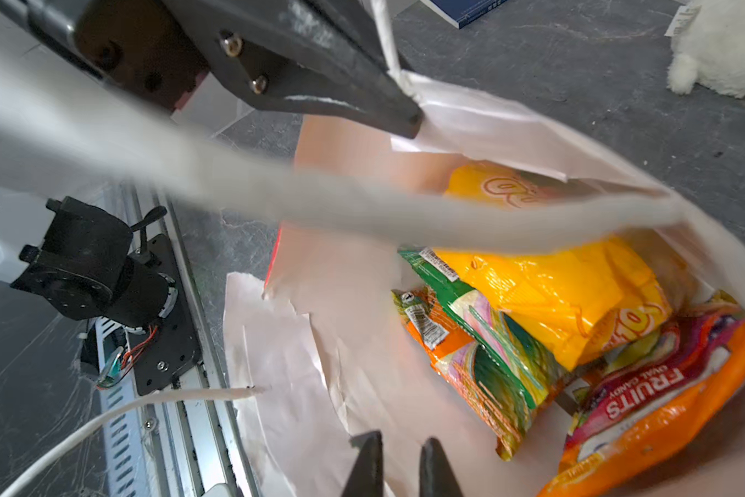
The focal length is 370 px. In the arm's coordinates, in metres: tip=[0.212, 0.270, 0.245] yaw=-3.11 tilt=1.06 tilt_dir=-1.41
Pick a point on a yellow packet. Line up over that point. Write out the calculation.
Yellow packet: pixel (587, 300)
Spot straight below the gripper: (463, 482)
Offset right in the picture ≈ 0.079 m
Offset up in the picture ≈ 0.068 m
Picture right, in the arm's axes = (cos(yaw), sin(yaw)) = (cos(-3.11), sin(-3.11)) = (-1.000, -0.032)
Picture up, in the arm's axes = (-sin(yaw), cos(yaw)) = (0.032, -1.000)
Move = offset right × picture right + offset up × picture up = 0.079 × (-1.000, -0.032) + 0.068 × (0.032, -1.000) = (-0.077, -0.071) m
Goal = tip + move = (0.212, 0.270) + (-0.077, -0.071) = (0.135, 0.199) m
Distance to move = √((-0.077)² + (-0.071)²) = 0.105 m
Lined up to begin with (within 0.02 m)? 0.105 ≥ 0.02, so no
